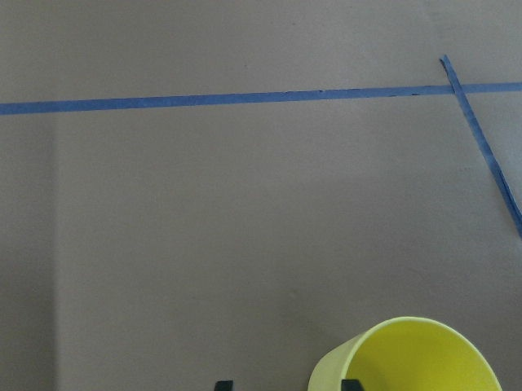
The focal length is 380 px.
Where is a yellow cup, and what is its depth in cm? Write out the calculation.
Position in the image: (409, 353)
Opposite edges: (327, 353), (480, 353)
Size in pixels = 480 − 327 = 153 px
Real size ≈ 8.0 cm
Distance from the camera = focal length × real size / size in pixels = 380 × 8.0 / 153 = 19.9 cm
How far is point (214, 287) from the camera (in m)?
0.24
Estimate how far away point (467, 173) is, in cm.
31.3
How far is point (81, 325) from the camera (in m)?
0.22
